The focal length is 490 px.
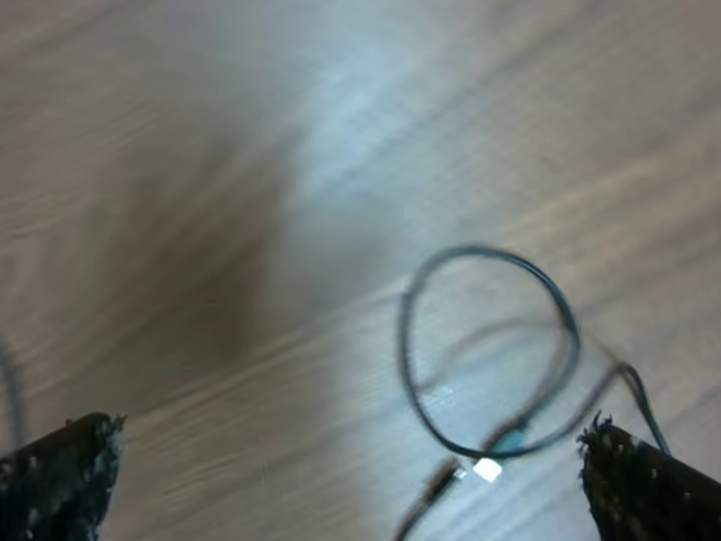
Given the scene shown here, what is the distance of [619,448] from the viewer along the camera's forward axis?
8.4 cm

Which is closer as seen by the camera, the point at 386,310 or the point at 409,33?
the point at 409,33

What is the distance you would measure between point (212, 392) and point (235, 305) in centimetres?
5.9

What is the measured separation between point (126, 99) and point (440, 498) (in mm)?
324

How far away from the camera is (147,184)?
278mm

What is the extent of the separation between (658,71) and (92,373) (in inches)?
15.53

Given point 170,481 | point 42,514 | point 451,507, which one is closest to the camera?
point 42,514

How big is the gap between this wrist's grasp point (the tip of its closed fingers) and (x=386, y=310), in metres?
0.216

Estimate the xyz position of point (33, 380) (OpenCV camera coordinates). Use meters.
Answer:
(-0.198, 0.067, 0.292)

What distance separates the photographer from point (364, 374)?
1.040 ft

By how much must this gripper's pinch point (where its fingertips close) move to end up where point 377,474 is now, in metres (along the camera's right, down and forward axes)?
(0.013, 0.105, 0.238)

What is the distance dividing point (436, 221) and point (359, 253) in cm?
5.1

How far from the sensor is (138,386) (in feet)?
0.986

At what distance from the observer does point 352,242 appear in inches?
11.76

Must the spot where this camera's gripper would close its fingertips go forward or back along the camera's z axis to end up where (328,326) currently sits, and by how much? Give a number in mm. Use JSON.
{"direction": "forward", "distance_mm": 212}

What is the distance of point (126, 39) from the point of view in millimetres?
261

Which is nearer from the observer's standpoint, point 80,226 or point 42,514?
point 42,514

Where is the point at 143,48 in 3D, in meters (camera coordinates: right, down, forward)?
(-0.118, -0.121, 0.263)

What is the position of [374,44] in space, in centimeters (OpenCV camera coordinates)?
(0.8, -12.9, 27.7)

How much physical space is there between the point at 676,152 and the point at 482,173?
0.130 meters

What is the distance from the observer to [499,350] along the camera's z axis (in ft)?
1.067

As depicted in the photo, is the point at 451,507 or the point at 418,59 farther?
the point at 451,507

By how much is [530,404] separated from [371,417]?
111mm

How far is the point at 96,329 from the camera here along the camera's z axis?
0.953 feet

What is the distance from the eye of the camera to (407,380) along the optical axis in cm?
32.1

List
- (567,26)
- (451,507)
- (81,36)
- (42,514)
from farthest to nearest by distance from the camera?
(451,507) > (567,26) > (81,36) > (42,514)

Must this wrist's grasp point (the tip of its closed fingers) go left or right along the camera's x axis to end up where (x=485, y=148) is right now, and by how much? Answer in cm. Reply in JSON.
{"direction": "right", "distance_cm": 7.8}
